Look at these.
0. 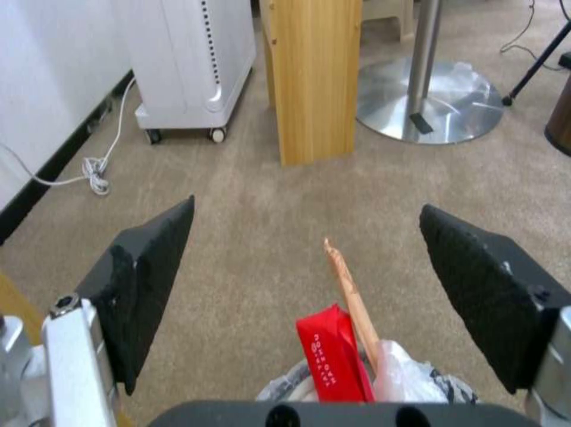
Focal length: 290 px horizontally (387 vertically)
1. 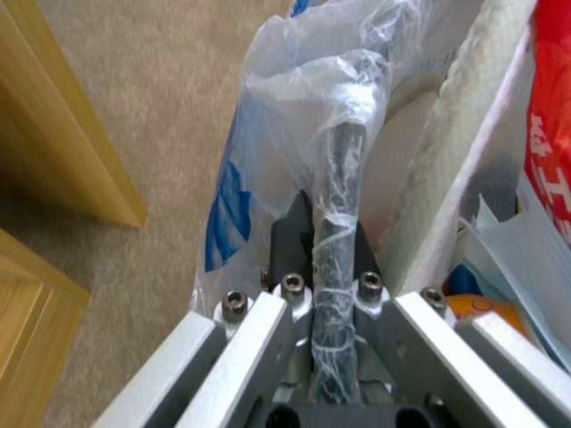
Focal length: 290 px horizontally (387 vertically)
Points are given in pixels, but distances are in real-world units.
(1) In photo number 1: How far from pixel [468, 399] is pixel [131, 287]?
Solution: 18.1 inches
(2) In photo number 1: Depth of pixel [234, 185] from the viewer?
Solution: 5.3 inches
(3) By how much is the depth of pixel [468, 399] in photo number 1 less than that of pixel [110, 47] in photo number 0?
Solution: 48.7 inches
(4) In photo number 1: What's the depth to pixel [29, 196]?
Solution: 18.2 inches
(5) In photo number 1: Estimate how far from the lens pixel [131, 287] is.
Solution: 17.0 inches
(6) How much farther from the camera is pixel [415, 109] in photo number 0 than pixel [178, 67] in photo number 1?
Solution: 14.8 inches
